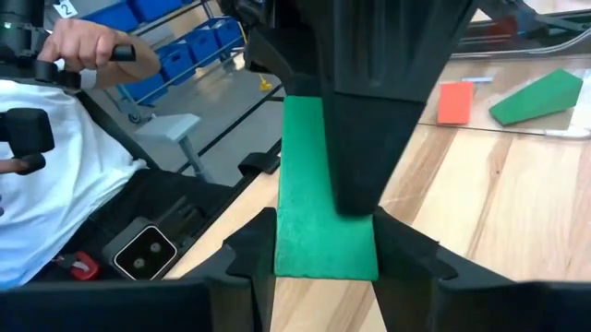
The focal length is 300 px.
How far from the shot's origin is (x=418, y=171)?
0.278m

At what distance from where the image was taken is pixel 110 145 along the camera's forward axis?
74.7 cm

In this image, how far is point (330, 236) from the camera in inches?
3.53

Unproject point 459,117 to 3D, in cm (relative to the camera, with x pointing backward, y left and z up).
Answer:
(-30.1, -16.4, 5.1)

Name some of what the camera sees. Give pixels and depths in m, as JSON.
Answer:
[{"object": "table", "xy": [489, 203], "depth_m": 0.230}]

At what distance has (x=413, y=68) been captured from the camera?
0.080 metres

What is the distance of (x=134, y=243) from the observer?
0.837 ft

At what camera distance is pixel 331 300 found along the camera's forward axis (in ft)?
0.699

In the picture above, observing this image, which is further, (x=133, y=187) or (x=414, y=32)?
(x=133, y=187)

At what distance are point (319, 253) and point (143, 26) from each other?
332.7cm

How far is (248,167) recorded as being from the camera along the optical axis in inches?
14.46

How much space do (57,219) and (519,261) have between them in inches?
28.05

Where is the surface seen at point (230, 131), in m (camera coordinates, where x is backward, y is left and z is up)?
(-2.282, 0.508, 0.275)

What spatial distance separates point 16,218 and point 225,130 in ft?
6.001

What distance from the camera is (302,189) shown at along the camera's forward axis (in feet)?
0.317

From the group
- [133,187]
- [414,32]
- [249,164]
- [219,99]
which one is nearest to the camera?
[414,32]

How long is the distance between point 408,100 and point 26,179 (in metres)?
0.697

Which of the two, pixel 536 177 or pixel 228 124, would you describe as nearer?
pixel 536 177
